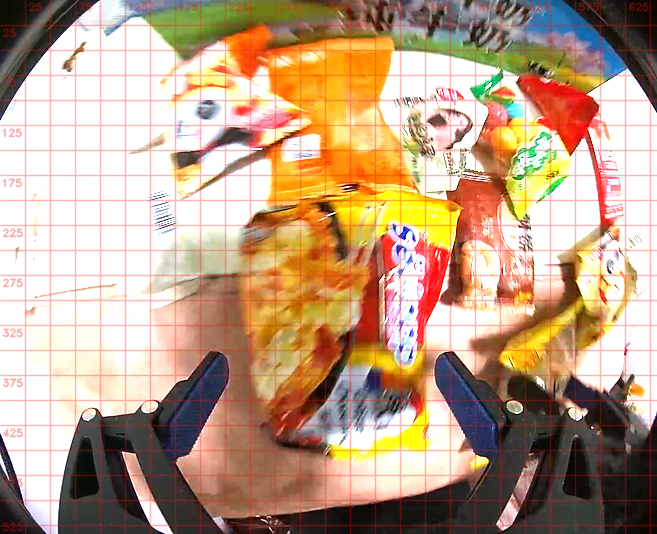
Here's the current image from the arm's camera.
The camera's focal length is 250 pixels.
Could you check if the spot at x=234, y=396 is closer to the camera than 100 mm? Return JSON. {"result": false}
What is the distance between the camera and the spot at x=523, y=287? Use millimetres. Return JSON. {"result_mm": 178}
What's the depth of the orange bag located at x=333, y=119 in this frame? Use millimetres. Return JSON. {"result_mm": 172}
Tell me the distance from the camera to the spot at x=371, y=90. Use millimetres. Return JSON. {"result_mm": 170}
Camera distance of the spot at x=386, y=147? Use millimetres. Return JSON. {"result_mm": 177}
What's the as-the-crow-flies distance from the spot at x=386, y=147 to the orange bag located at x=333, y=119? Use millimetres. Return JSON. {"result_mm": 48}
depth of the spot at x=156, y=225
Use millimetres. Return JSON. {"result_mm": 186}
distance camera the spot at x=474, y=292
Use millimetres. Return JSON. {"result_mm": 185}
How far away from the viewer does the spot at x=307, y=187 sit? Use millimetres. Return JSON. {"result_mm": 183}
